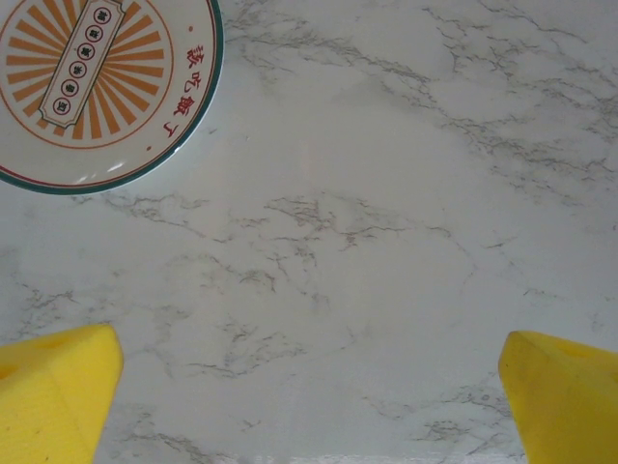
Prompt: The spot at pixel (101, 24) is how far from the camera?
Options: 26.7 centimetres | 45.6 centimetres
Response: 26.7 centimetres

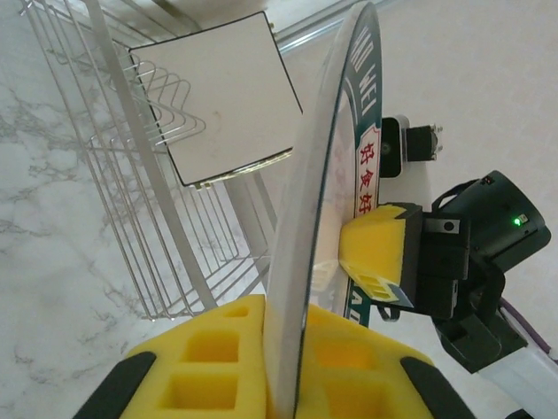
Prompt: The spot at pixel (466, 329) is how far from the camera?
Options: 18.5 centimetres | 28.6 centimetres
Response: 28.6 centimetres

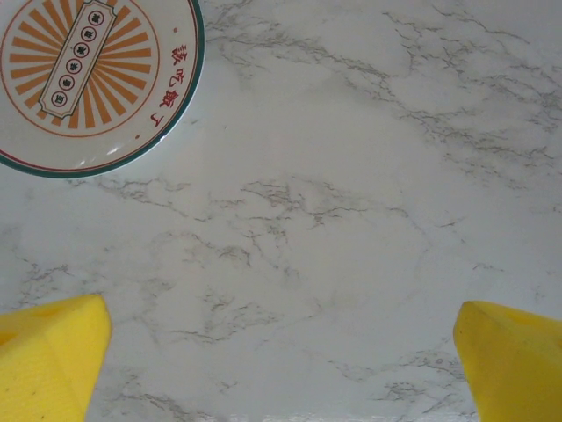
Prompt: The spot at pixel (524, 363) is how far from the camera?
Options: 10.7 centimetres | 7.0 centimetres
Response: 7.0 centimetres

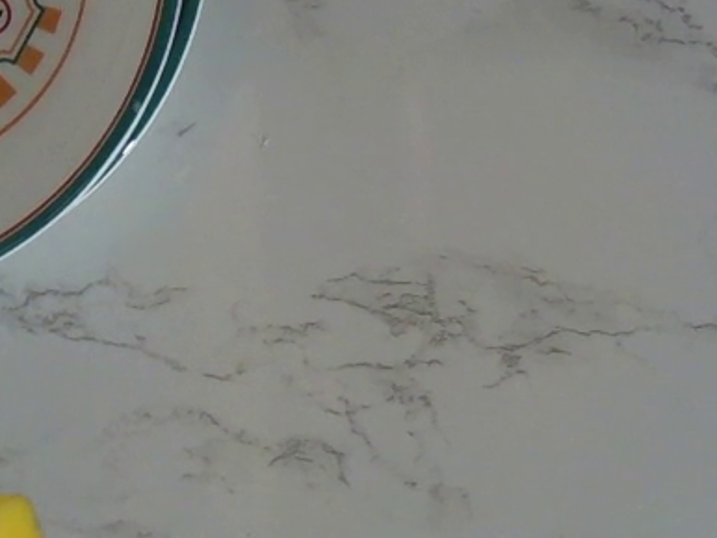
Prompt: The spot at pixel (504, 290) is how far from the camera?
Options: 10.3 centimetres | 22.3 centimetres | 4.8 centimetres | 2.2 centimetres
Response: 22.3 centimetres

